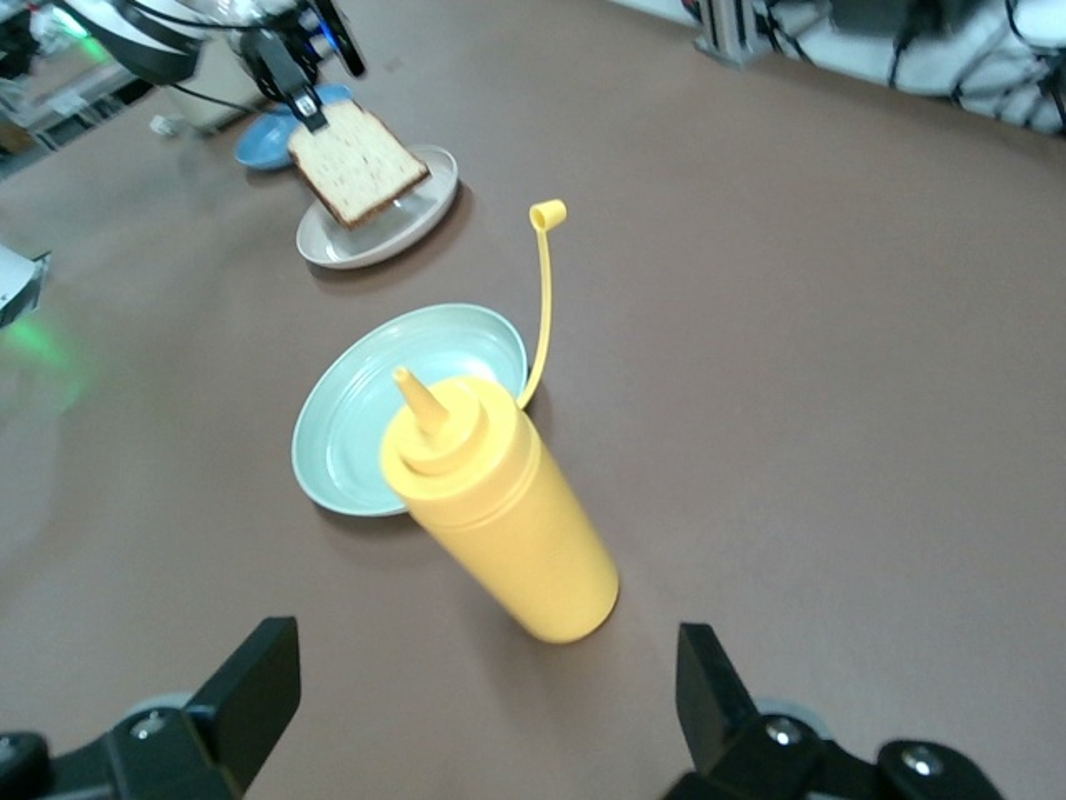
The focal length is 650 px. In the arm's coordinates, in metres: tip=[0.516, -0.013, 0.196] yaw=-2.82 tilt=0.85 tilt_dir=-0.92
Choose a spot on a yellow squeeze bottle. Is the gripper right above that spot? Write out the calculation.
Yellow squeeze bottle: pixel (468, 462)
Where the gripper would land: (656, 762)
Offset right in the image ~ -0.027 m
Offset up in the image ~ 0.078 m
Image right, in the arm's axes = (cos(yaw), sin(yaw)) = (cos(-2.82), sin(-2.82)) = (-0.949, -0.316)
Image up, in the arm's axes = (-sin(yaw), cos(yaw)) = (0.316, -0.949)
Move = offset right * image right + offset up * image up = -0.027 * (-0.949, -0.316) + 0.078 * (0.316, -0.949) = (0.050, -0.065) m
New position = tip + move = (0.516, -0.013) + (0.050, -0.065) = (0.566, -0.078) m
Length of the move = sqrt(0.050**2 + (-0.065)**2) = 0.082 m
Lined up (within 0.02 m)? 0.082 >= 0.02, so no
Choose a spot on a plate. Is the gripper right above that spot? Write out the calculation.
Plate: pixel (450, 340)
Where the gripper would land: (656, 762)
Offset right in the image ~ -0.131 m
Offset up in the image ~ 0.320 m
Image right, in the arm's axes = (cos(yaw), sin(yaw)) = (cos(-2.82), sin(-2.82)) = (-0.949, -0.316)
Image up, in the arm's axes = (-sin(yaw), cos(yaw)) = (0.316, -0.949)
Move = offset right * image right + offset up * image up = -0.131 * (-0.949, -0.316) + 0.320 * (0.316, -0.949) = (0.225, -0.262) m
New position = tip + move = (0.516, -0.013) + (0.225, -0.262) = (0.741, -0.275) m
Length of the move = sqrt(0.225**2 + (-0.262)**2) = 0.345 m
Lined up (within 0.02 m)? 0.345 >= 0.02, so no
